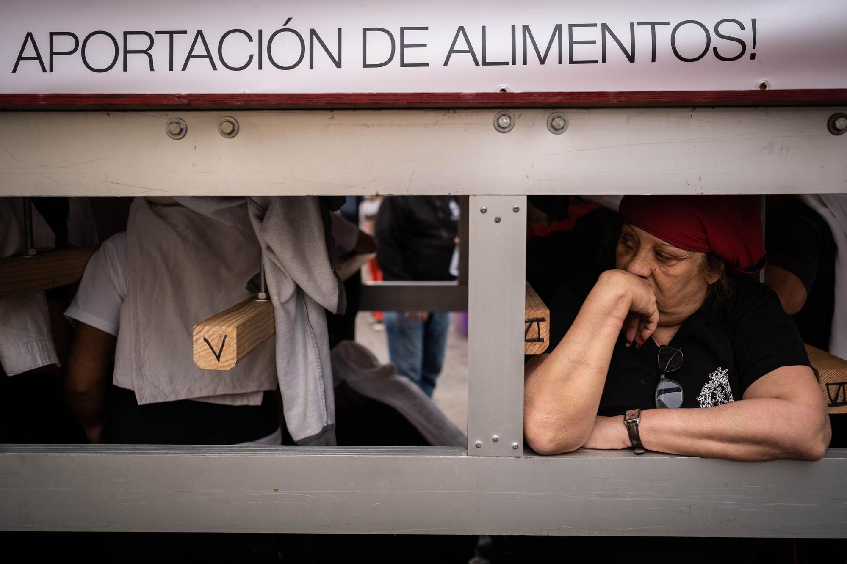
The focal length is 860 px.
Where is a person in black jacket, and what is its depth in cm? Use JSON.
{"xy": [416, 260], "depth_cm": 443.8}
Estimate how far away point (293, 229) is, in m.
1.576
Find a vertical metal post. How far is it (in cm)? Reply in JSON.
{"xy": [495, 325], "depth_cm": 142.6}
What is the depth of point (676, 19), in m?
1.341
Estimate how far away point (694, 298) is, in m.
1.692
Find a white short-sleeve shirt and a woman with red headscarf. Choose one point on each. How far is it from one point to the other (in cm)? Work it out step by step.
White short-sleeve shirt: pixel (110, 302), depth ≈ 178.1 cm
Woman with red headscarf: pixel (676, 345), depth ≈ 170.0 cm
Difference in the image plane ≈ 115.3 cm
Depth difference = 178.1 − 170.0 = 8.1 cm
Total distance = √(difference in the image plane² + depth difference²) = √(115.3² + 8.1²) = 115.6 cm
